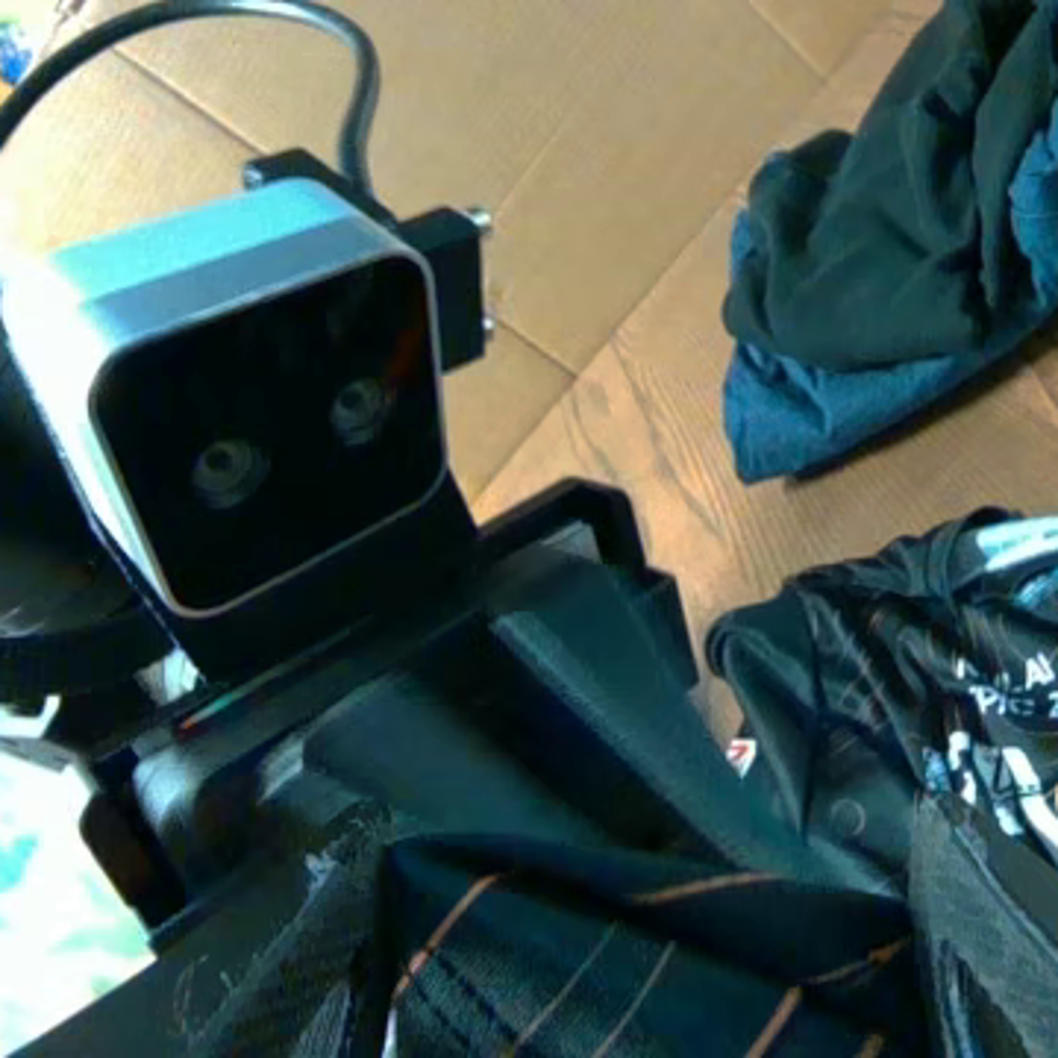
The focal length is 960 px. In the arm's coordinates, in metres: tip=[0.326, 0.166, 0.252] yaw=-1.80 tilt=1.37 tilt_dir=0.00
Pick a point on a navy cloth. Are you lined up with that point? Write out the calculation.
Navy cloth: pixel (927, 233)
Where the gripper would land if it went straight down: (644, 874)
Gap right in the image ≈ 0.001 m
Gap up in the image ≈ 0.405 m
Image right, in the arm's axes = (cos(yaw), sin(yaw)) = (cos(-1.80), sin(-1.80)) = (-0.227, -0.974)
Image up, in the arm's axes = (-sin(yaw), cos(yaw)) = (0.974, -0.227)
Move = gap right × image right + gap up × image up = 0.001 × (-0.227, -0.974) + 0.405 × (0.974, -0.227) = (0.394, -0.093) m
Target = tip + move = (0.326, 0.166) + (0.394, -0.093) = (0.720, 0.073) m
Length of the move = √(0.394² + (-0.093)²) = 0.405 m
Lined up (within 0.02 m)? 0.405 ≥ 0.02, so no
